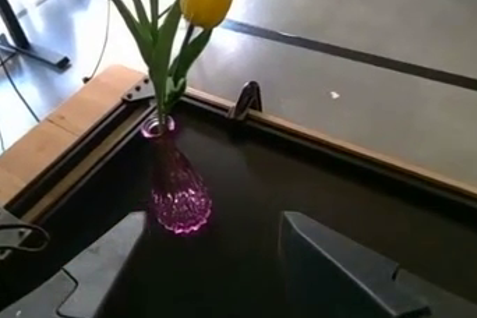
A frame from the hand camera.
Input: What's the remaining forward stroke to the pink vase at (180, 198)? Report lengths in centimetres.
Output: 36.5
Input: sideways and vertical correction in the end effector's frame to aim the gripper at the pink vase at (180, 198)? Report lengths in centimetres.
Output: 1.2 to the left, 17.1 down
